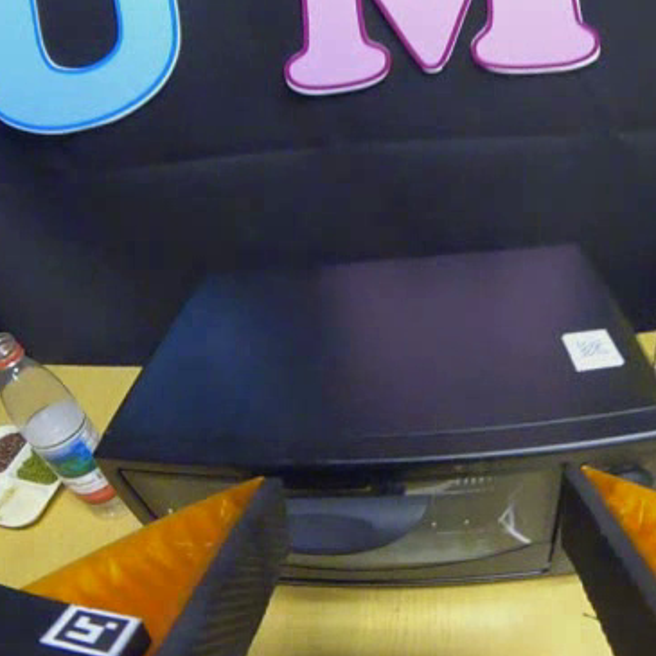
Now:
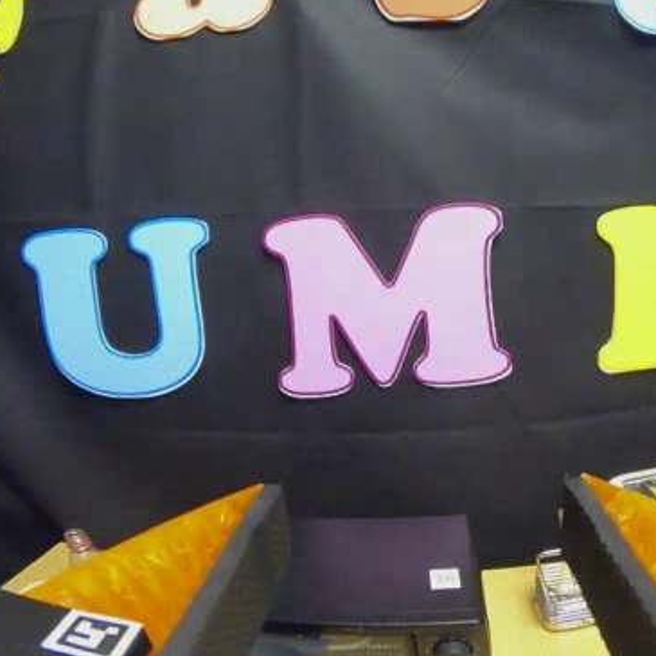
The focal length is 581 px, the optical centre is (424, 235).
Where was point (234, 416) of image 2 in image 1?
[226, 132]
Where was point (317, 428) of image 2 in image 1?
[342, 138]
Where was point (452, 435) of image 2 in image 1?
[524, 143]
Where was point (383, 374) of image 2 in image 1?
[431, 55]
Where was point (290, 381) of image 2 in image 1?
[301, 72]
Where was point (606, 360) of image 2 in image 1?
out of view
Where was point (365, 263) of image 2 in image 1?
out of view
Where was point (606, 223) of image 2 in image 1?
out of view
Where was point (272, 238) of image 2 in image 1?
out of view
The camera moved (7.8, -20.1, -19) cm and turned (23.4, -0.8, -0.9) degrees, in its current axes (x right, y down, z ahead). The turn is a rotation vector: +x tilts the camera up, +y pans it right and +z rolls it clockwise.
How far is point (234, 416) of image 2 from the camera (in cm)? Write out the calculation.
Same point in image 1: (226, 132)
Lens distortion: too large to triangulate
Depth by eye: about 82.7 cm
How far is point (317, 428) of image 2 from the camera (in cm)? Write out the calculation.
Same point in image 1: (342, 138)
Lens distortion: too large to triangulate
Depth by eye: about 83.6 cm
